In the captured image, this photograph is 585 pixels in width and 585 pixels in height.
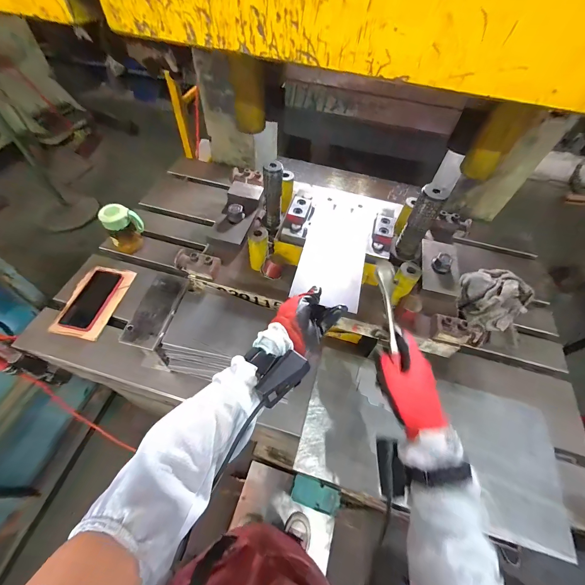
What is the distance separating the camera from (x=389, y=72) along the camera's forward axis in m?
0.147

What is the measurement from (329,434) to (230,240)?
484 millimetres

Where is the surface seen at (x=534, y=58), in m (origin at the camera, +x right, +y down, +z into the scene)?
(0.110, -0.106, 0.130)

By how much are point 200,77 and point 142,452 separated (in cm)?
99.2

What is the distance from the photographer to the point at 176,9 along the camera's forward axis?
15.0 cm

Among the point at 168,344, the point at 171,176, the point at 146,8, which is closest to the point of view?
the point at 146,8

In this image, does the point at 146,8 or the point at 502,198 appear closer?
the point at 146,8

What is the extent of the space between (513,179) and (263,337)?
3.037ft

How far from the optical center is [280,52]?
15.3 centimetres

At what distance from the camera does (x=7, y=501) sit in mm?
1065

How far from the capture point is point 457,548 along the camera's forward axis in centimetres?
28.8

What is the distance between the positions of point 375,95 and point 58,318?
2.589 feet

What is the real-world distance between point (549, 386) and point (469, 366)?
0.186 metres

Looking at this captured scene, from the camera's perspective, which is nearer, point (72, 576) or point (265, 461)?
point (72, 576)

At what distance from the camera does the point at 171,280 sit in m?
0.612

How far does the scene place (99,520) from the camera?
9.08 inches

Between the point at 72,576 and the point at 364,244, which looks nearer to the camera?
the point at 72,576

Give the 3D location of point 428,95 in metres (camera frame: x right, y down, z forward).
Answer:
(0.162, -0.234, 0.341)

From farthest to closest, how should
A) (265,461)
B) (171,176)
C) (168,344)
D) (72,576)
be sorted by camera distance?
(265,461), (171,176), (168,344), (72,576)

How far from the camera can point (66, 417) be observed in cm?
124.0

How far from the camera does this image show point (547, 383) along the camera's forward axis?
0.630 metres

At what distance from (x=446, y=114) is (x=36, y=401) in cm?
140.7

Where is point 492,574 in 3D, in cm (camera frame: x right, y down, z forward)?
(19.7, 27.8, 28.3)
